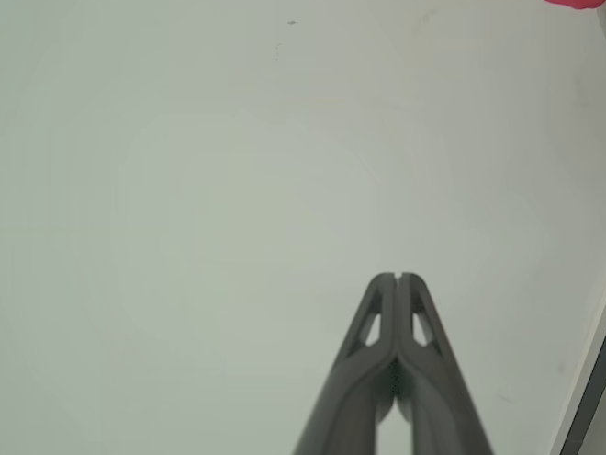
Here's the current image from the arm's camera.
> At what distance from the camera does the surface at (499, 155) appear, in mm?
The surface at (499, 155) sits about 602 mm away.
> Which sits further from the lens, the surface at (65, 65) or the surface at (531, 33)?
That's the surface at (65, 65).
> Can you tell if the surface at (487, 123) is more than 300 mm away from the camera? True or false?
true
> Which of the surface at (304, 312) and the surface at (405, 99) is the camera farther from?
The surface at (304, 312) is the farther one.
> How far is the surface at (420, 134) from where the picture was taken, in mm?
Its depth is about 609 mm.
